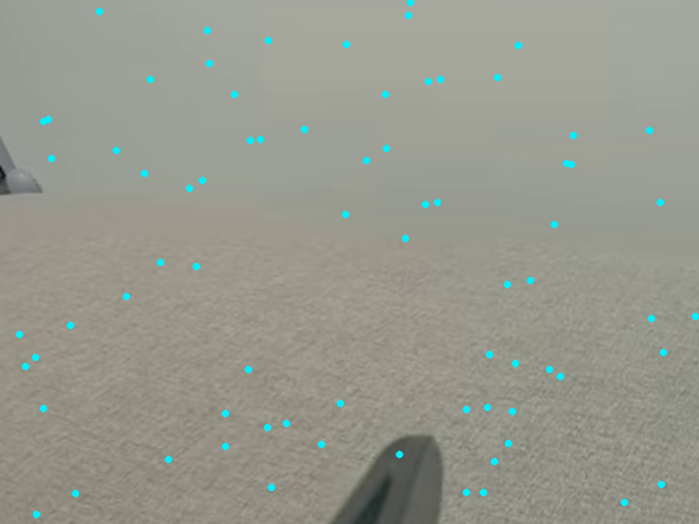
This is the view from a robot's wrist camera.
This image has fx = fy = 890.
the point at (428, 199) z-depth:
779 mm.
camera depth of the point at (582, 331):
317 mm.
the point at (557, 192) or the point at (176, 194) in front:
The point at (557, 192).
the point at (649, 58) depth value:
602 mm.
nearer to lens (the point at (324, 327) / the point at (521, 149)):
The point at (324, 327).
